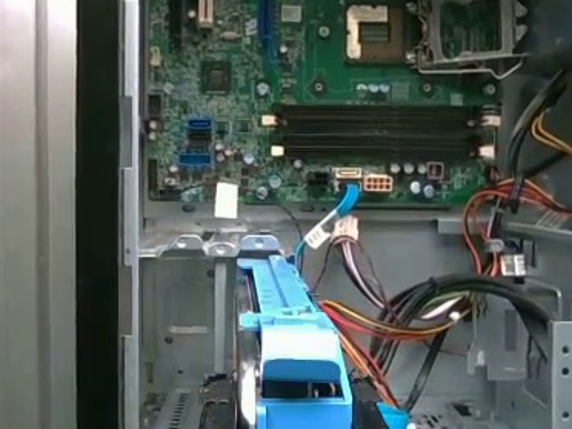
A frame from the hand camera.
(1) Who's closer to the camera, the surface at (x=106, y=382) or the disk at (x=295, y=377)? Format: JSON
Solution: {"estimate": "disk at (x=295, y=377)"}
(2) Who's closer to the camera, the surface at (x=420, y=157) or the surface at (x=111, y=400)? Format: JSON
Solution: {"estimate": "surface at (x=111, y=400)"}
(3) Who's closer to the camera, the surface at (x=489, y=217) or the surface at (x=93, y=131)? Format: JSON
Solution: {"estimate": "surface at (x=93, y=131)"}
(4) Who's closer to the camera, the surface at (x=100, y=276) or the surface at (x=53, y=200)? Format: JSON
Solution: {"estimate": "surface at (x=100, y=276)"}
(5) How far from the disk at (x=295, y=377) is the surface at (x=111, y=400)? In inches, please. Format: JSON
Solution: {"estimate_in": 6.1}
